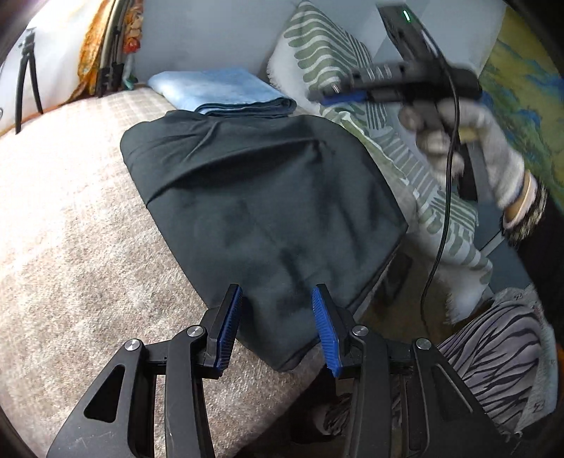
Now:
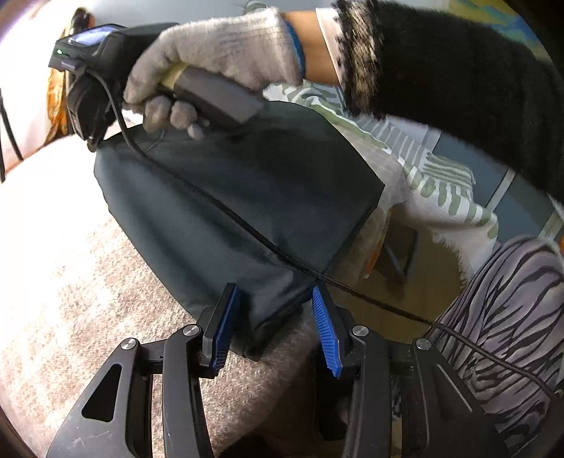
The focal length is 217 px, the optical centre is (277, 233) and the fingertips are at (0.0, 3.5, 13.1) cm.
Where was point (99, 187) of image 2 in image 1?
[124, 161]
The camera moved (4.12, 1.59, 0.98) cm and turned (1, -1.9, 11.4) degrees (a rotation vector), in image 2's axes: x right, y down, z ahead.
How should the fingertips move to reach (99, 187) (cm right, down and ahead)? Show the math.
Match in image 1: (124, 161)
Lens distortion: too large to triangulate
Depth by eye ≈ 17.0 cm
Right of the camera ≈ -19.0 cm
Down from the camera ≈ -4.9 cm
Offset = (right, down, depth) - fingertips = (-19.0, -4.9, 17.0) - (0.0, 3.5, 13.1) = (-19.0, -8.4, 3.9) cm
Would closing now pinch that exact spot? no
